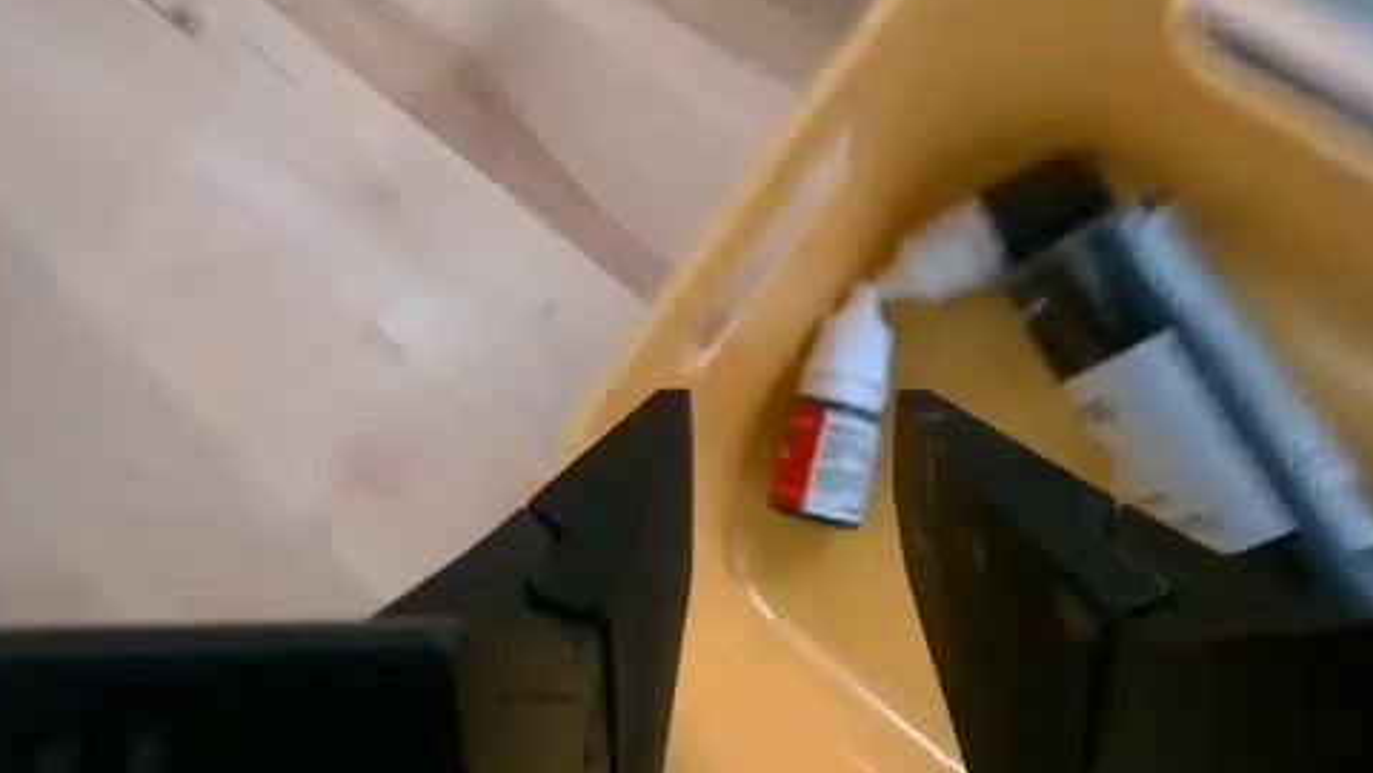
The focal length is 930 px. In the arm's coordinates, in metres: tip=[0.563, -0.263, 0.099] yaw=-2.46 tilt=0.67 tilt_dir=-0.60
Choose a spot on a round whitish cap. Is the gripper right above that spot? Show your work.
Round whitish cap: pixel (848, 365)
Going straight down, the gripper lands at: (851, 464)
Gap right in the picture ≈ -0.001 m
Gap up in the picture ≈ 0.019 m
Picture right, in the arm's axes = (cos(yaw), sin(yaw)) = (cos(-2.46), sin(-2.46)) = (-0.777, -0.630)
Picture up, in the arm's axes = (-sin(yaw), cos(yaw)) = (0.630, -0.777)
Move = gap right × picture right + gap up × picture up = -0.001 × (-0.777, -0.630) + 0.019 × (0.630, -0.777) = (0.013, -0.014) m
New position = tip + move = (0.563, -0.263) + (0.013, -0.014) = (0.576, -0.277) m
Distance to move = √(0.013² + (-0.014)²) = 0.019 m
Lined up (within 0.02 m)? 0.019 < 0.02, so yes
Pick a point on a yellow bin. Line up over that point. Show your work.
Yellow bin: pixel (1019, 58)
Going straight down, the gripper lands at: (851, 464)
Gap right in the picture ≈ 0.032 m
Gap up in the picture ≈ 0.064 m
Picture right, in the arm's axes = (cos(yaw), sin(yaw)) = (cos(-2.46), sin(-2.46)) = (-0.777, -0.630)
Picture up, in the arm's axes = (-sin(yaw), cos(yaw)) = (0.630, -0.777)
Move = gap right × picture right + gap up × picture up = 0.032 × (-0.777, -0.630) + 0.064 × (0.630, -0.777) = (0.015, -0.070) m
New position = tip + move = (0.563, -0.263) + (0.015, -0.070) = (0.578, -0.333) m
Distance to move = √(0.015² + (-0.070)²) = 0.072 m
Lined up before the move (within 0.02 m)? 0.072 ≥ 0.02, so no
